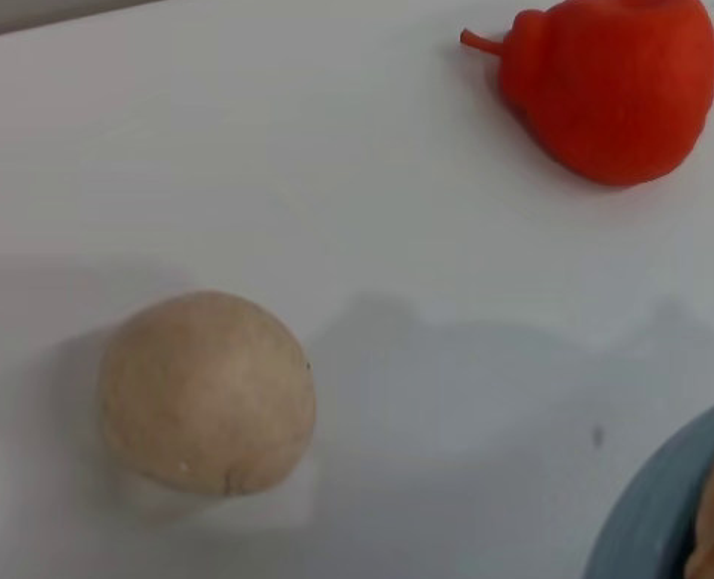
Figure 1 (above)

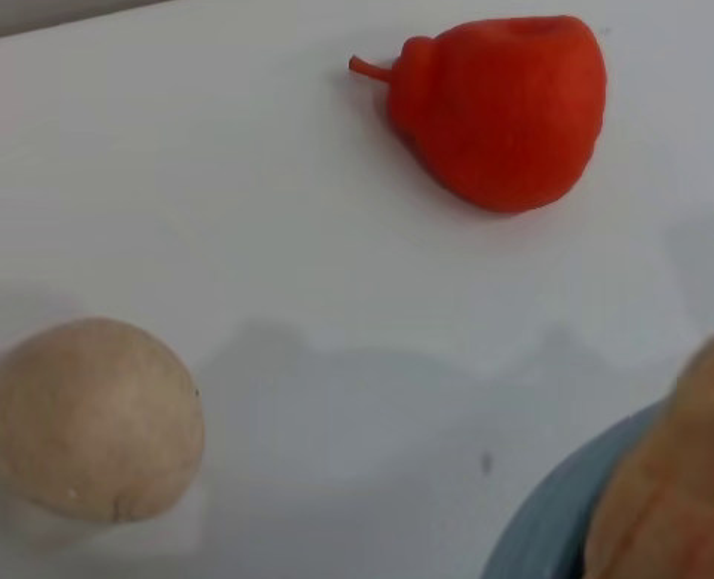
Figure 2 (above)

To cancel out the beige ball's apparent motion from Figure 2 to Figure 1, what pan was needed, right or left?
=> right
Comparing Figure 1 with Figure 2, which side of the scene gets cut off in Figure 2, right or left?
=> left
